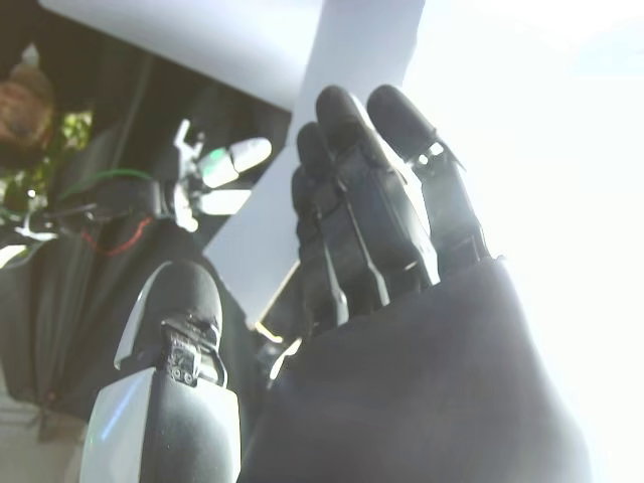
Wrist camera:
Find the real distance, not the image one, between pixel (34, 388) and pixel (264, 129). [inches] Tell me briefly. Just about 35.5 inches.
Please tell me the depth of pixel (66, 382) as seen from the camera. [inches] Tell me briefly. About 33.8 inches from the camera.
What's the spatial distance between pixel (29, 308) and pixel (66, 382)? [inches] Tell me briefly. Straight line: 8.6 inches.
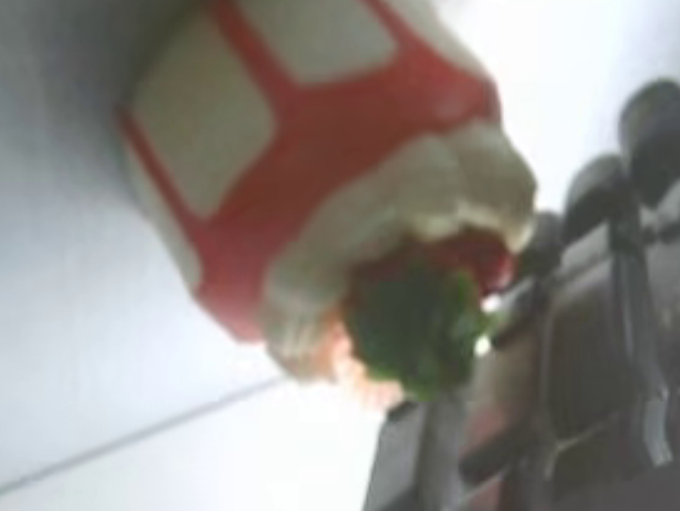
Find the real distance, not the image one, between pixel (447, 243) and pixel (315, 208). [inches] Tell me briefly. Just about 0.9 inches.
Please tell me the depth of pixel (484, 183) as seen from the camera. [inches] Tell me briefly. About 5.5 inches from the camera.
What's the spatial distance between pixel (484, 183) and pixel (362, 143)? [inches] Tell me briefly. Straight line: 0.9 inches.
